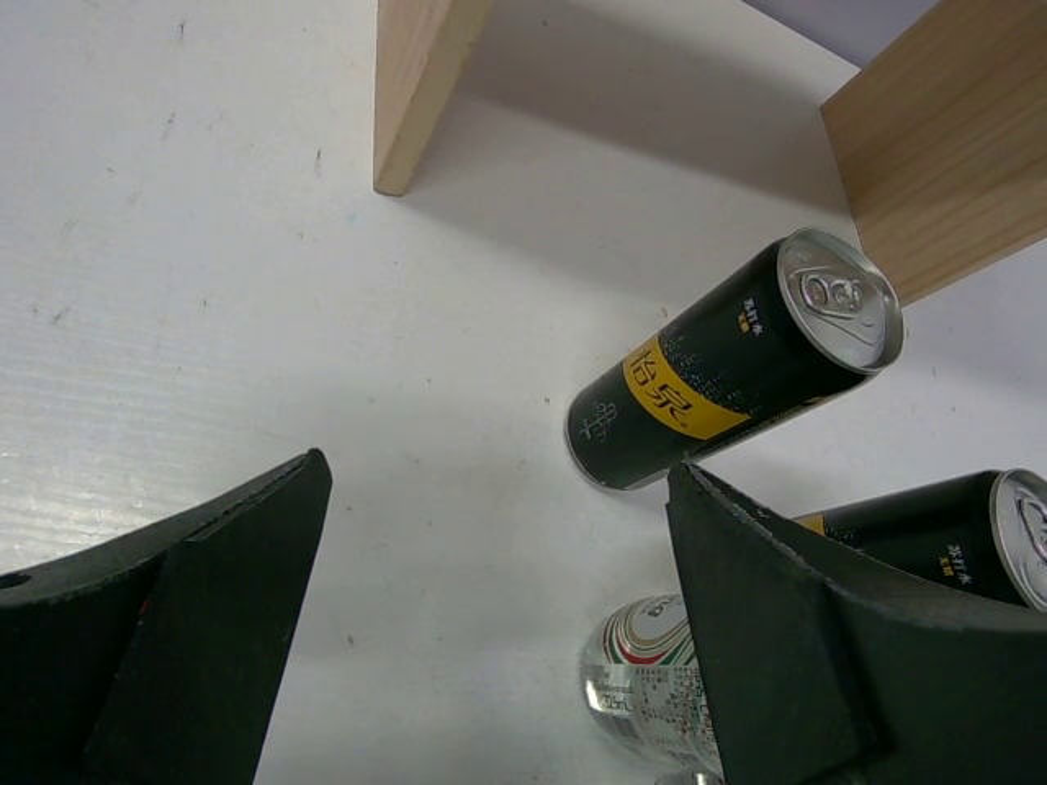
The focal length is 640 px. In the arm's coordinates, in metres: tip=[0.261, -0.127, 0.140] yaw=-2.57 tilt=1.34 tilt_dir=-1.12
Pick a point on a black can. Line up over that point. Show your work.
Black can: at (802, 326)
Spot straight below the gripper: (358, 560)
Gap right in the image: about 0.093 m
Gap up in the image: about 0.056 m
Image right, in the arm's axes = (cos(yaw), sin(yaw)) = (cos(-2.57), sin(-2.57)) = (-0.841, -0.541)
Image up, in the arm's axes = (-sin(yaw), cos(yaw)) = (0.541, -0.841)
Move = gap right * image right + gap up * image up = 0.093 * (-0.841, -0.541) + 0.056 * (0.541, -0.841) = (-0.048, -0.097) m
Target = tip + move = (0.261, -0.127) + (-0.048, -0.097) = (0.213, -0.224) m
Distance to move = sqrt((-0.048)^2 + (-0.097)^2) = 0.108 m
Lined up before moving (within 0.02 m)? 0.108 >= 0.02, so no
